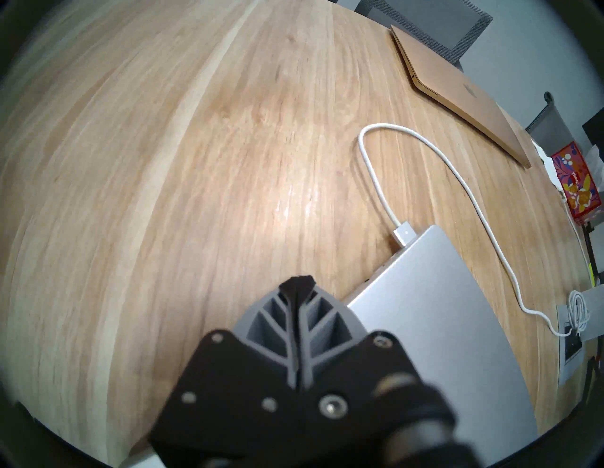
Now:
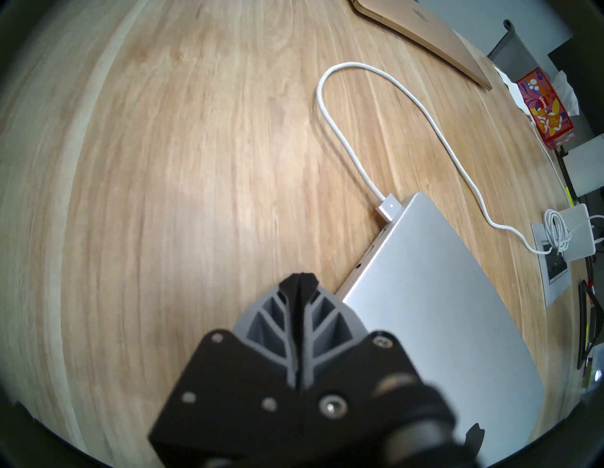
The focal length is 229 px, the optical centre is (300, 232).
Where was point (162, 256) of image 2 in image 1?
[227, 315]
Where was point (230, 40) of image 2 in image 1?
[306, 109]
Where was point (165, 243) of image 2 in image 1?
[231, 303]
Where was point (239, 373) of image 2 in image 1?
on the gripper
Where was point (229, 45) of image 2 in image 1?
[305, 114]
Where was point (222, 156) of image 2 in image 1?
[292, 223]
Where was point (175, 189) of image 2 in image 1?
[247, 251]
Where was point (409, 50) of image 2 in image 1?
[459, 128]
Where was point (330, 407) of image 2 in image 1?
on the gripper
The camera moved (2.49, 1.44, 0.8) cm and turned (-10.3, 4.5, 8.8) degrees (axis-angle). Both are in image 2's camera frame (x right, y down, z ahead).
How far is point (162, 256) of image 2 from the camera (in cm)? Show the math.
Same point in image 1: (227, 315)
Lens distortion: small
Without the rotation = (227, 315) rotated by (10.3, -4.5, -8.8) degrees = (221, 284)
Parallax in x = 221 - 162 = 59 px
Pixels from centre = 221 - 300 = -79 px
Depth = (focal length * move right - pixels from centre * move ahead) / parallax = (229 * 2.49 - (-79) * 0.8) / 59 = (570.21 - (-63.2)) / 59 = 633.41 / 59 = 10.7 cm
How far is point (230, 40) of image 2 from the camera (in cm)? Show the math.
Same point in image 1: (306, 109)
Lens distortion: too large to triangulate
Depth by eye ≈ 14.5 cm
